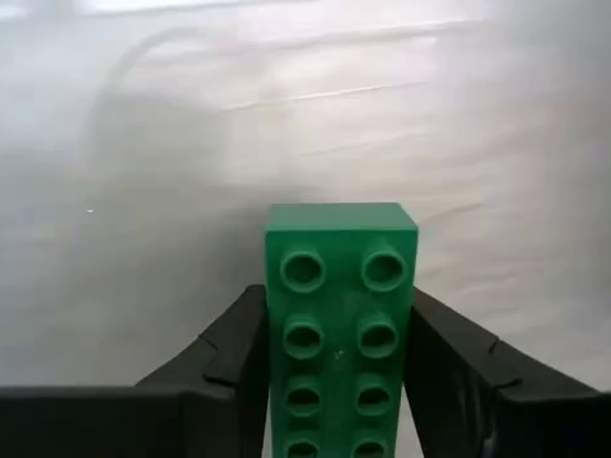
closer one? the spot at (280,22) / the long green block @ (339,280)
The long green block @ (339,280).
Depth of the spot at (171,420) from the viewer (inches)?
1.5 in.
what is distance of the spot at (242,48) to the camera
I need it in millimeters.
113 mm.
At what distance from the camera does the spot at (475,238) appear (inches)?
6.0 in.
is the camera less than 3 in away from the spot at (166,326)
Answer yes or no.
No.
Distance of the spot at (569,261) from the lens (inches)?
6.8 in.
